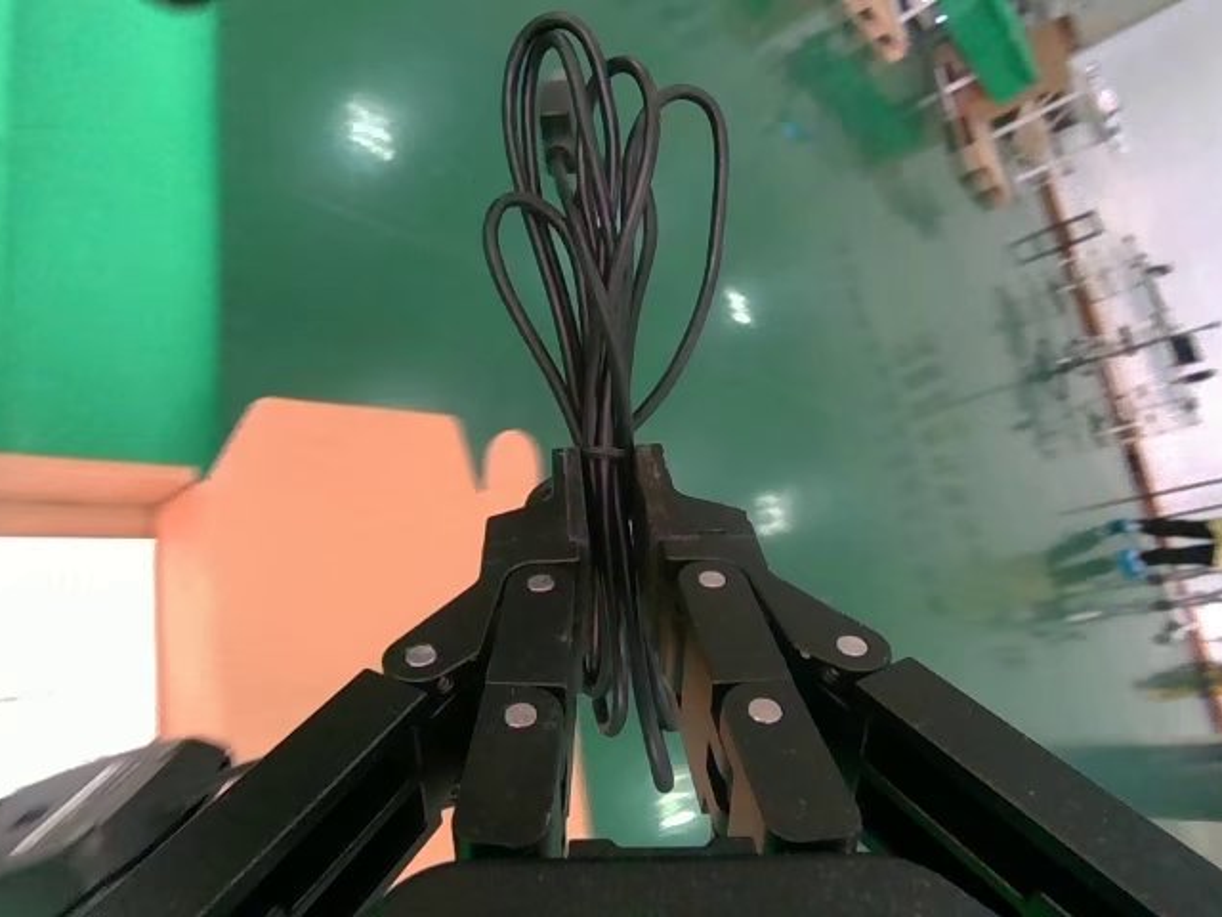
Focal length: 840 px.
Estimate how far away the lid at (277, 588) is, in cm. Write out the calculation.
True span ≈ 22.1 cm
Endpoints: (158, 726), (432, 412)
Span in pixels = √((432 − 158)² + (726 − 412)²) = 417 px
Depth = focal length × true span ÷ span in pixels = 840 × 22.1 ÷ 417 = 44.5 cm
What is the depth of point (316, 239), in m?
0.56
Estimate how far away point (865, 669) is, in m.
0.10
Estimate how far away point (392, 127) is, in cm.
64.9
